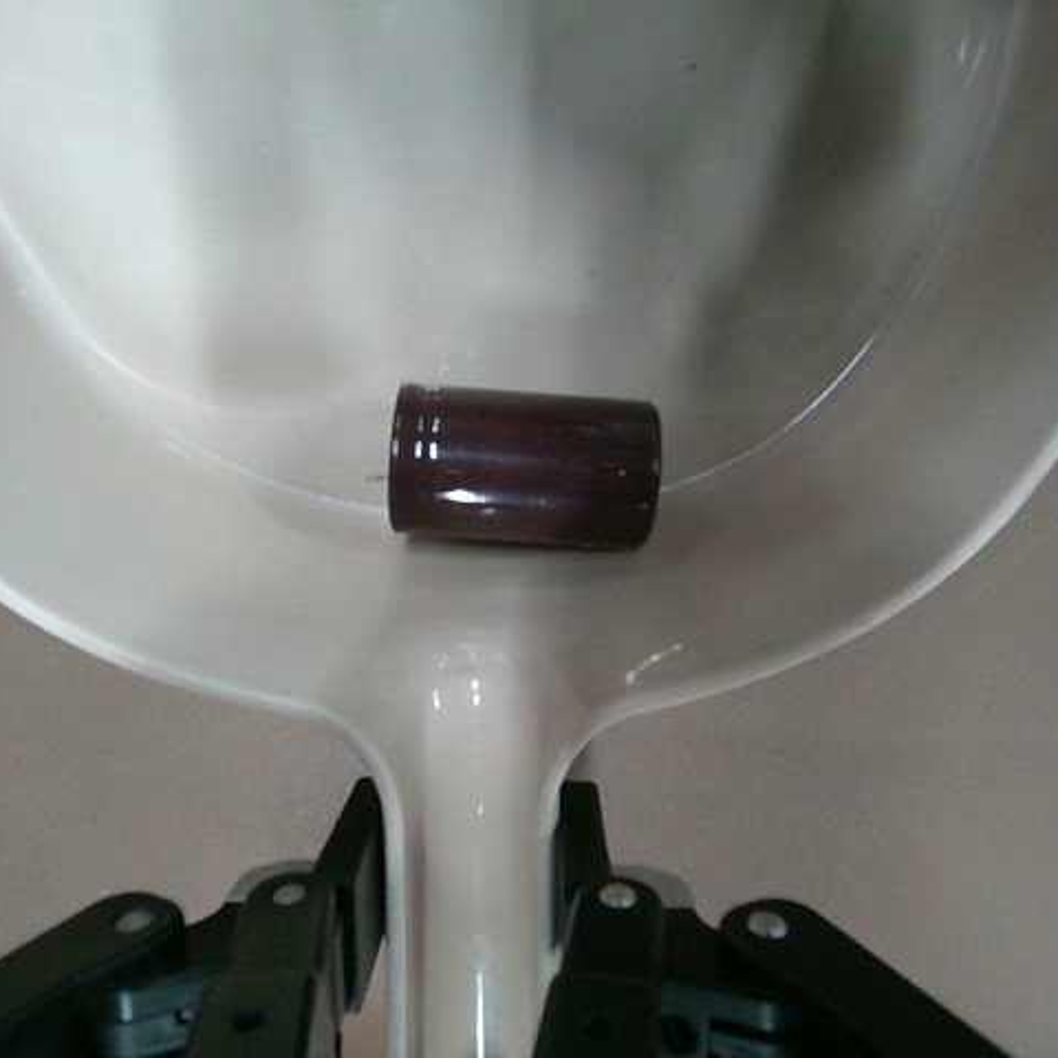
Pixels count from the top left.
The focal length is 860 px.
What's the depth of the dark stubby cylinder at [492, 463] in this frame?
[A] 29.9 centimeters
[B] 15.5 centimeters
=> [B]
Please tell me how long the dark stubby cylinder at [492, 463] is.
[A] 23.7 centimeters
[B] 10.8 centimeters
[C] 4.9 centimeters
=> [C]
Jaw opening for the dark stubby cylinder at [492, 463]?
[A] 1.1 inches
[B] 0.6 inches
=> [A]
